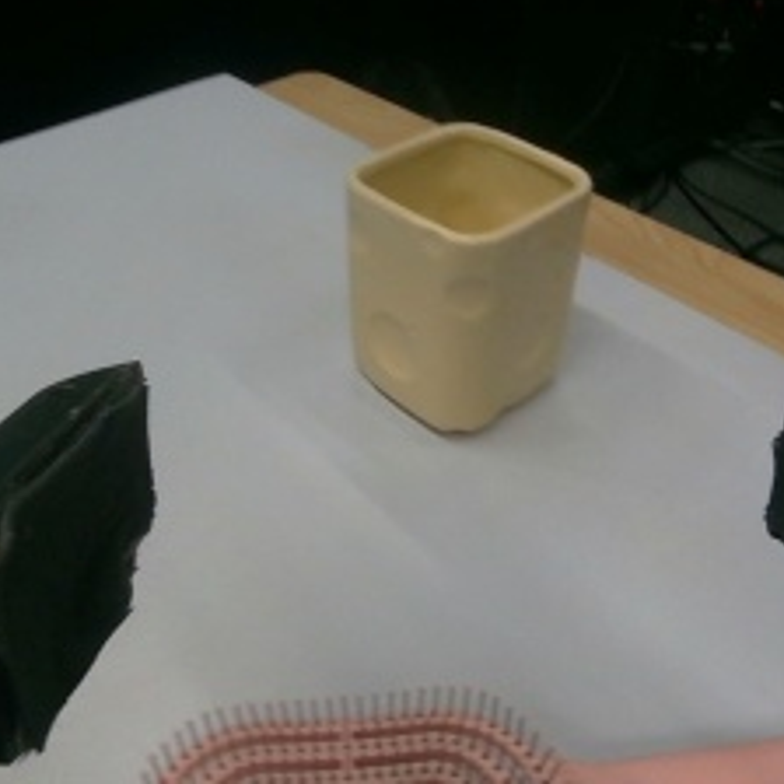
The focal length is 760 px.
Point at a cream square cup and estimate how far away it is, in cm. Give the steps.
Pixel: (470, 201)
Edges: (430, 424), (480, 127)
Size in the image = √((480 − 430)² + (424 − 127)²) = 301 px
Physical size ≈ 13.6 cm
Distance from the camera = focal length × physical size ÷ size in the image = 760 × 13.6 ÷ 301 = 34.3 cm
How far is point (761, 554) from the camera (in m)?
0.299
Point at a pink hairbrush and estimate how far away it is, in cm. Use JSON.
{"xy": [439, 736], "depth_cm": 23.9}
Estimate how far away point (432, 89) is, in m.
1.670
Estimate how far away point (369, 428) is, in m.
0.354
